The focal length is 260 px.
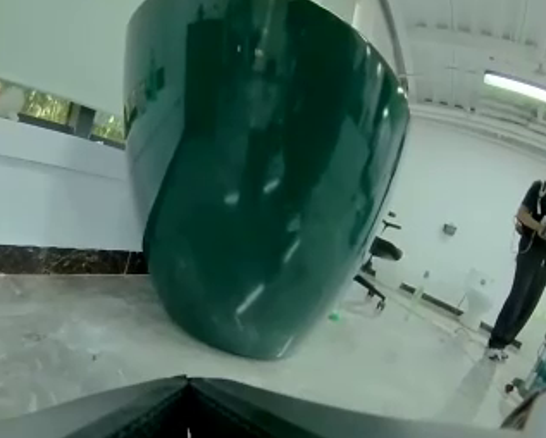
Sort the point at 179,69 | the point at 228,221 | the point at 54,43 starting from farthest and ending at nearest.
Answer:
the point at 54,43, the point at 228,221, the point at 179,69

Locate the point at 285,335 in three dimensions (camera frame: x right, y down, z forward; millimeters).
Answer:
(40, 284, 623)

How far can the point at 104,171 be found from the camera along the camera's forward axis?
68.5 centimetres

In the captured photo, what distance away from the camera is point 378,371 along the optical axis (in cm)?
86.2

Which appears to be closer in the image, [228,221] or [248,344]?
[228,221]

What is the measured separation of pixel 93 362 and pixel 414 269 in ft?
11.945

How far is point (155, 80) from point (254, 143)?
0.671ft

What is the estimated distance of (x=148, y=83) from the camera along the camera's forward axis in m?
0.399

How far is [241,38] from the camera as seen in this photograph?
32.4cm

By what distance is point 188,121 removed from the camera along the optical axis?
0.393 metres

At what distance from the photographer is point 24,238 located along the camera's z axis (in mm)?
511

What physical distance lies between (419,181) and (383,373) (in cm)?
303.3

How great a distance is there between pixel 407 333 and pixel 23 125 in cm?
196.6

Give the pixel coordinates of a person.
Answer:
[541, 250]

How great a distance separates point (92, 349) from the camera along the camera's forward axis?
1.354 feet

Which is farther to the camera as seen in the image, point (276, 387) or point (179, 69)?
point (276, 387)

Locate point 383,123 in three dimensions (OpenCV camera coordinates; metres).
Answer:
(0.175, -0.147, 0.412)

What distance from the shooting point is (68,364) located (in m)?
0.339
